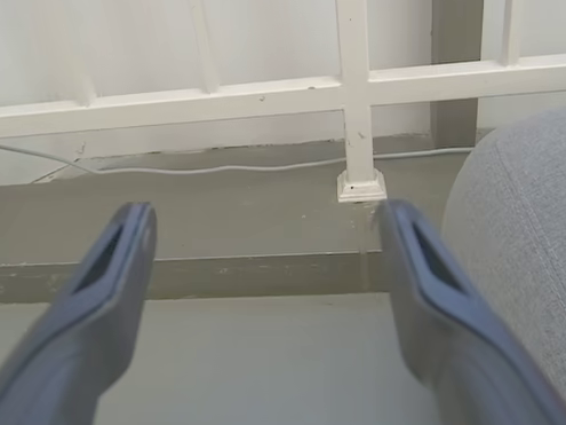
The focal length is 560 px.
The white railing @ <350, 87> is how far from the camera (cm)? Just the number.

75.5

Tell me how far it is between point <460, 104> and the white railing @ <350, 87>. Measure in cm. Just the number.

28.4

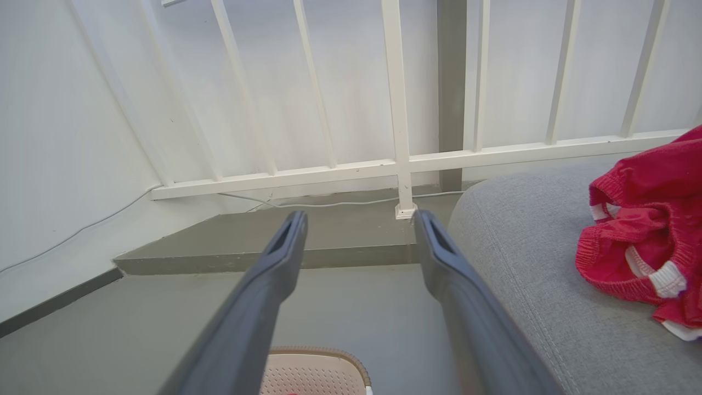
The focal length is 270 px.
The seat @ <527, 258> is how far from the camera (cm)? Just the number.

29.6

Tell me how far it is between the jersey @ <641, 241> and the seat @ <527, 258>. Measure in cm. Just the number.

9.8

